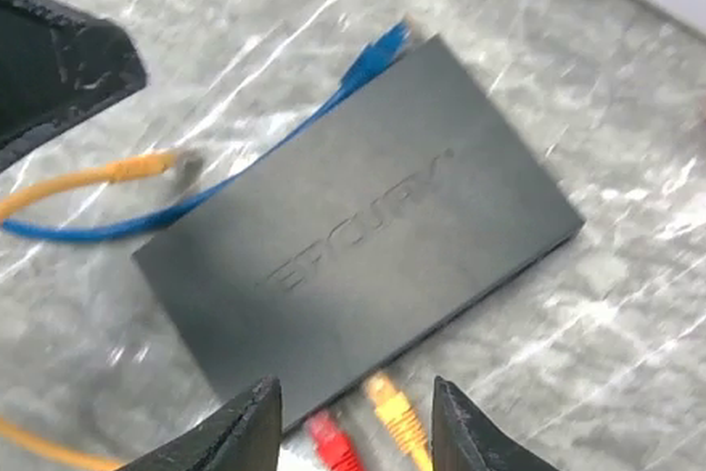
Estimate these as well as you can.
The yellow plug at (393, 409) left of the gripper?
no

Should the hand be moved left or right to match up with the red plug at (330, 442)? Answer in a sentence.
The lateral correction needed for the red plug at (330, 442) is to the left.

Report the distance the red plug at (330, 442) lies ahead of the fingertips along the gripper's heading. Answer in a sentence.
To be level with the red plug at (330, 442), the gripper must still advance 1.7 inches.

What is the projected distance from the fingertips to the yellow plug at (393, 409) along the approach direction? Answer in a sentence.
Along where the gripper points, the separation between its tips and the yellow plug at (393, 409) is 2.0 inches.

